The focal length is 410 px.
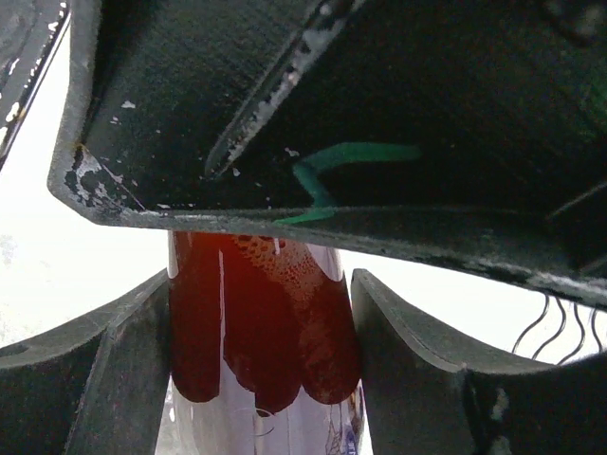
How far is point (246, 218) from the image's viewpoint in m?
0.063

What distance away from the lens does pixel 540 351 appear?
41.7 centimetres

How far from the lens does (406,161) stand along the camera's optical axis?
1.99 inches

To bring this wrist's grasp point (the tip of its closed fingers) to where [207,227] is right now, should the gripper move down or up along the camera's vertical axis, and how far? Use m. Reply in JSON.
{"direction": "up", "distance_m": 0.018}

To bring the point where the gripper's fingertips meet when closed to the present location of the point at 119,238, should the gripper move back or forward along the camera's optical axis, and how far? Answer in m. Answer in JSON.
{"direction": "forward", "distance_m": 0.086}

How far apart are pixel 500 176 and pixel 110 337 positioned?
7.2 centimetres

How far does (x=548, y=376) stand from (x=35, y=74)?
0.265 metres

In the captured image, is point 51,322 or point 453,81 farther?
point 51,322

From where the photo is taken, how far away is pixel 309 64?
45mm

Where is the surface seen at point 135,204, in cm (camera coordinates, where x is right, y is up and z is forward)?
(-2.9, 0.4, 6.9)

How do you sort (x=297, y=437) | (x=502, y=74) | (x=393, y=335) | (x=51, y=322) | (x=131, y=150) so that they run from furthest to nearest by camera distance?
(x=51, y=322) > (x=297, y=437) > (x=393, y=335) > (x=131, y=150) > (x=502, y=74)

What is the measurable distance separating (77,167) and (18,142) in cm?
18.7

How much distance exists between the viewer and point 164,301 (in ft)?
0.347

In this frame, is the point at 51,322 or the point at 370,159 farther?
the point at 51,322

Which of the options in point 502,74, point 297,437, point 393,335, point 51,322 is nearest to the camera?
point 502,74

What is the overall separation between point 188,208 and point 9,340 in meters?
0.204

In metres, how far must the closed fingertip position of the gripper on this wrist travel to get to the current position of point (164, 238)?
0.122

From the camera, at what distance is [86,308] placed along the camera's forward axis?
0.736 ft

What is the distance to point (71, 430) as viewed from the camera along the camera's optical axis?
0.049 meters

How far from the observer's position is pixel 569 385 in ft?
0.108

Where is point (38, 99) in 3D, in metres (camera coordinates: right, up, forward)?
(-0.146, 0.071, 0.217)

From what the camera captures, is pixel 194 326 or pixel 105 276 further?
pixel 105 276

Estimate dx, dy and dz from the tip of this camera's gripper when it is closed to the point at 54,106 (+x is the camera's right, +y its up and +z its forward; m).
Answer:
(-0.125, 0.085, 0.071)

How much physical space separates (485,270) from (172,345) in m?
0.059

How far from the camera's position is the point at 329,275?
0.104 m

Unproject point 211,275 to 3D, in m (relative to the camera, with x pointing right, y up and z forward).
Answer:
(-0.023, -0.012, 0.099)

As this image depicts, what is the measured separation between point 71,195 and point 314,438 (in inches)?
3.16
